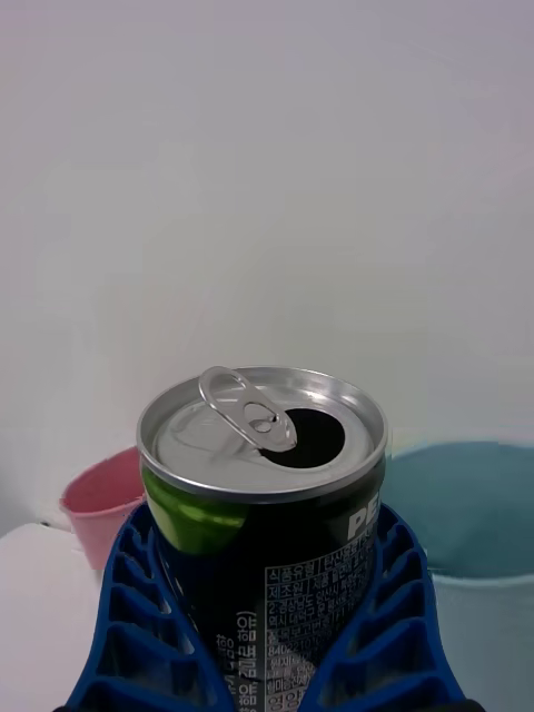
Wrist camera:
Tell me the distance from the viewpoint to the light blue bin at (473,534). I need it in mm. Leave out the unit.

374

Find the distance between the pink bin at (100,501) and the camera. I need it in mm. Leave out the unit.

523

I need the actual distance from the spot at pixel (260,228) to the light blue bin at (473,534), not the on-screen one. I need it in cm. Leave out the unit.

33.5

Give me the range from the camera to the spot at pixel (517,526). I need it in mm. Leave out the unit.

354

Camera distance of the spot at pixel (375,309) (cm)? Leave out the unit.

38.8

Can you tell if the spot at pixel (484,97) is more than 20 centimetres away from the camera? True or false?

true

